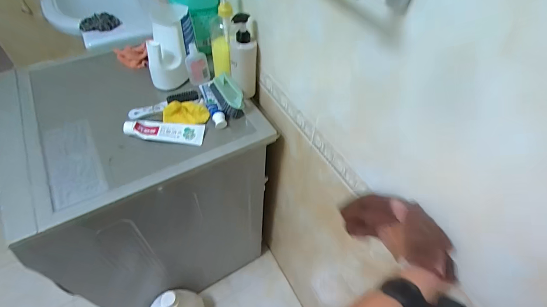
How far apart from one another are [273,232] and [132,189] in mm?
773

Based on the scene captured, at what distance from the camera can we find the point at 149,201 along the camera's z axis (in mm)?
764

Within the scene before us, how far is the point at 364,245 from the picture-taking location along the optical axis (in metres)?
0.646

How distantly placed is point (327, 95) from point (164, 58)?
48.2 cm

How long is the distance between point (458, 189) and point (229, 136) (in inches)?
21.25

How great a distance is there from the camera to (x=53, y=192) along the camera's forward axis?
61.2cm

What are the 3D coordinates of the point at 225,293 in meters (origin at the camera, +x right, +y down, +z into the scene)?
(-0.212, 0.620, 1.294)

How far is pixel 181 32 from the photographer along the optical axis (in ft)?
2.577

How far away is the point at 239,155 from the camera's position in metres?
0.733

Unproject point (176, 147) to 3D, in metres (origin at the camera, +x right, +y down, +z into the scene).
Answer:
(-0.238, -0.014, 0.723)

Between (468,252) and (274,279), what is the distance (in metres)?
1.029

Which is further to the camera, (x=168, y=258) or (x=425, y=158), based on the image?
(x=168, y=258)

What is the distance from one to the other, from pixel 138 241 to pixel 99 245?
0.122m

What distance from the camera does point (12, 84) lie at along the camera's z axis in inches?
31.03

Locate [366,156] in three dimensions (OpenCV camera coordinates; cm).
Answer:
(16.7, 0.5, 52.5)

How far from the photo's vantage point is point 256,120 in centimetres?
80.5

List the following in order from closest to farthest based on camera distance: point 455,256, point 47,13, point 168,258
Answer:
1. point 455,256
2. point 168,258
3. point 47,13

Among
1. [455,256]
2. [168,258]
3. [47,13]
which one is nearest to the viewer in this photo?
[455,256]

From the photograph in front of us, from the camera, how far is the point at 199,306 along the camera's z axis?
1255mm

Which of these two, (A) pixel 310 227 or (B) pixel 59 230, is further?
(A) pixel 310 227

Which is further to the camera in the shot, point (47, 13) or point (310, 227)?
point (47, 13)

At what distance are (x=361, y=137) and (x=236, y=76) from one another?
0.416m

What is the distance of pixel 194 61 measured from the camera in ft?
2.725
